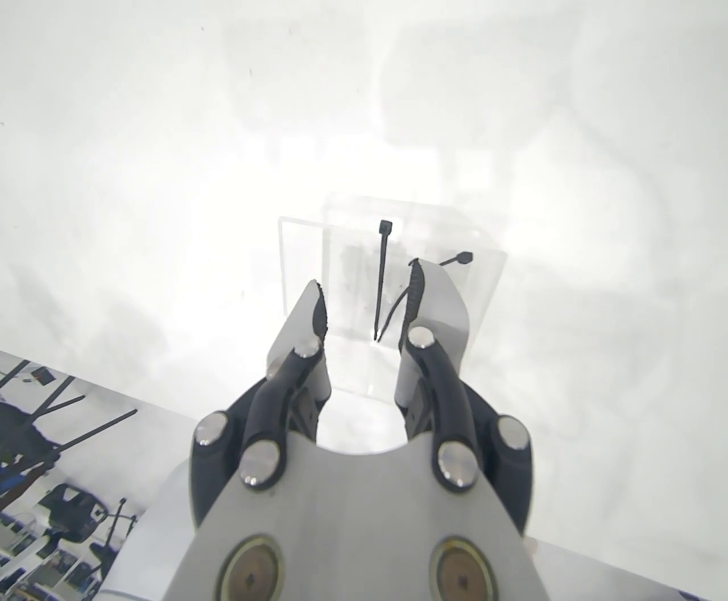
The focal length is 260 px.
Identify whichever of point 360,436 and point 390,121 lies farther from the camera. point 360,436
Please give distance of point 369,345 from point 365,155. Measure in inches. about 4.7 inches
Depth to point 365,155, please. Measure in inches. about 4.9 inches
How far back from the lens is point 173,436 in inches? about 74.4 inches
